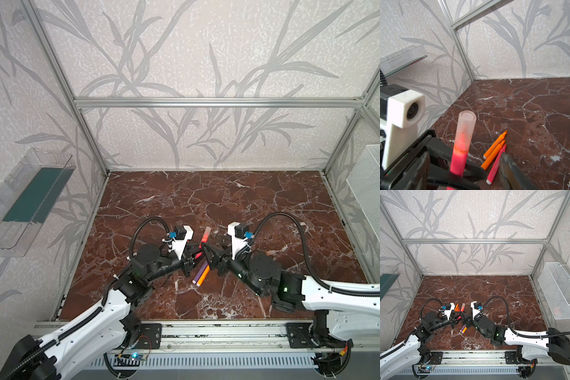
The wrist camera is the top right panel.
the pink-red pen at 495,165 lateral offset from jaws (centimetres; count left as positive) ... -9.9
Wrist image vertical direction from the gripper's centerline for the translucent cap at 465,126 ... up
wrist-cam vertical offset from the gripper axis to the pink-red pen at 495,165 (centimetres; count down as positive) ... 22.3
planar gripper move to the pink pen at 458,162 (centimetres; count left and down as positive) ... (0.3, 1.5)
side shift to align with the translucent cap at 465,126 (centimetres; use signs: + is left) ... -0.3
